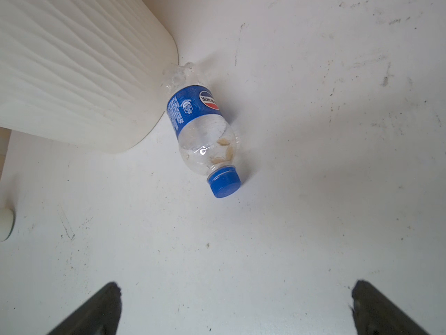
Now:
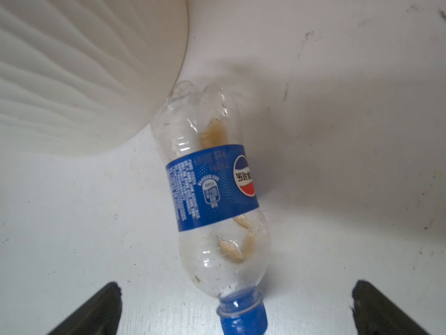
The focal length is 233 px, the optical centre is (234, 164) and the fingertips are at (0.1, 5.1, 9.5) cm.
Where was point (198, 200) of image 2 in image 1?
[181, 112]
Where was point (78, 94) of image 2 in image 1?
[120, 88]
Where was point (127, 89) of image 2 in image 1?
[145, 87]
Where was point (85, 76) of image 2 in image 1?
[121, 77]
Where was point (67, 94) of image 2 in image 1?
[114, 88]
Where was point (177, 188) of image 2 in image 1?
[172, 115]
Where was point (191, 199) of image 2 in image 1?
[178, 115]
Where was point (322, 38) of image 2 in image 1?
[250, 24]
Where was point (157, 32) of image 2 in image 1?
[156, 54]
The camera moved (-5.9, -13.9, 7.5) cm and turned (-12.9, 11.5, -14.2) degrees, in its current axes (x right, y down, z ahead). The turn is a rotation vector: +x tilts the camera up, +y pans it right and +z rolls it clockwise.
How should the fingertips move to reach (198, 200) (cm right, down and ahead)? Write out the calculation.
Same point in image 1: (181, 112)
Lens distortion: small
With the camera's turn undone = (181, 112) rotated by (12.9, -11.5, 14.2) degrees = (146, 27)
Shift in y = 27 - 200 = -173 px
Pixels from centre = 27 - 164 = -137 px
Depth = (focal length * move down - pixels from centre * move ahead) / shift = (233 * (-13.9) - (-137) * 7.5) / (-173) = (-3238.7 - (-1027.5)) / (-173) = -2211.2 / (-173) = 12.8 cm
Right of the camera: about -2.0 cm
Down from the camera: about 1.8 cm
Offset = (right, down, depth) - fingertips = (-2.0, 1.8, 12.8) - (0.1, 5.1, 9.5) = (-2.1, -3.3, 3.3) cm
Between the fingers? no
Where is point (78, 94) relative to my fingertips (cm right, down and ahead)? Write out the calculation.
Same point in image 1: (120, 88)
Lens distortion: small
With the camera's turn undone = (120, 88) rotated by (12.9, -11.5, 14.2) degrees = (71, -32)
Shift in y = -32 - 94 = -126 px
Pixels from centre = -32 - 164 = -196 px
Depth = (focal length * move down - pixels from centre * move ahead) / shift = (233 * (-13.9) - (-196) * 7.5) / (-126) = (-3238.7 - (-1470)) / (-126) = -1768.7 / (-126) = 14.0 cm
Right of the camera: about -9.4 cm
Down from the camera: about -3.9 cm
Offset = (right, down, depth) - fingertips = (-9.4, -3.9, 14.0) - (0.1, 5.1, 9.5) = (-9.5, -9.0, 4.5) cm
Between the fingers? no
